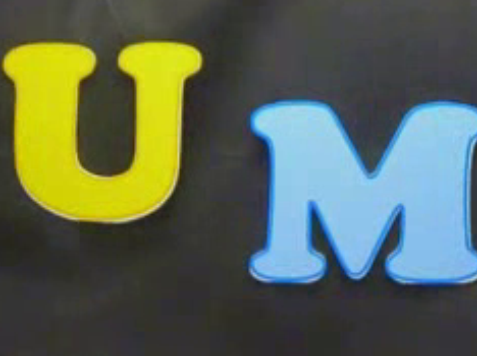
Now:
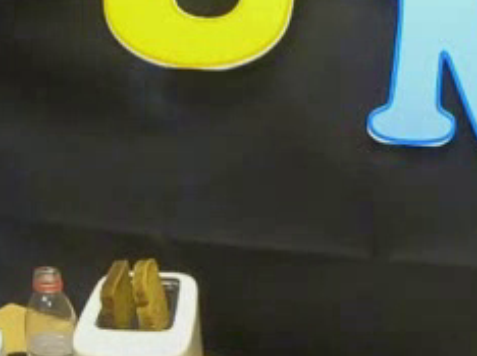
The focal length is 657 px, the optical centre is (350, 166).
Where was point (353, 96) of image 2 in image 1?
[236, 241]
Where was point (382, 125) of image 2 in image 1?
[262, 266]
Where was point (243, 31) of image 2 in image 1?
[138, 188]
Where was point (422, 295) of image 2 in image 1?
out of view
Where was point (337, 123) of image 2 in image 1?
[224, 264]
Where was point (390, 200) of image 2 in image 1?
[274, 329]
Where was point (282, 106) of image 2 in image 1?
[176, 250]
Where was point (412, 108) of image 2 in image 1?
[287, 251]
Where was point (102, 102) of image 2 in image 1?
[20, 244]
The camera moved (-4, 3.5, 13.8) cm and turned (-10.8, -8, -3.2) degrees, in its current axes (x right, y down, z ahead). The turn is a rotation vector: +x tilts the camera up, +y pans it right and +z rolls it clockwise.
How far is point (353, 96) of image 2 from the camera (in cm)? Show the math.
In image 1: (236, 241)
Lens distortion: too large to triangulate
Depth ≈ 81.9 cm
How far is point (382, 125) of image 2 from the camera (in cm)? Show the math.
In image 1: (262, 266)
Lens distortion: too large to triangulate
Depth ≈ 81.7 cm
